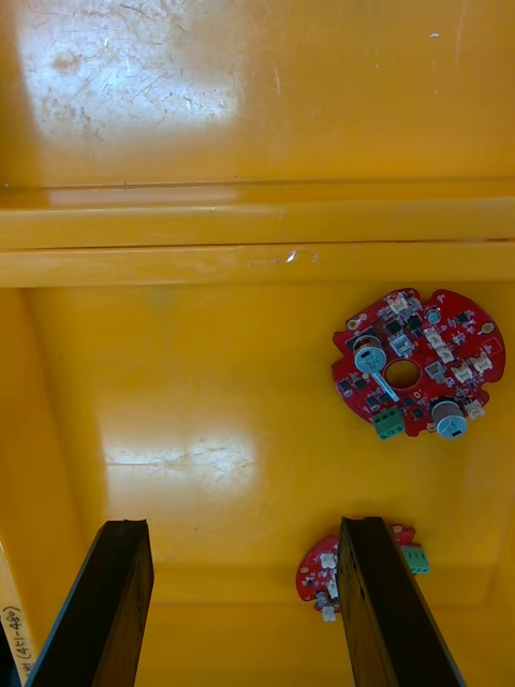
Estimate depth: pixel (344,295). 23.1 centimeters
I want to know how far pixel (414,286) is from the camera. 22.3 centimeters
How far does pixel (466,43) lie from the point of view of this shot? 18.8 centimeters
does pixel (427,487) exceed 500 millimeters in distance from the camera no
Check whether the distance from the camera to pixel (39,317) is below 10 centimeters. no
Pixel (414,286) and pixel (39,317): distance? 21.1 centimeters
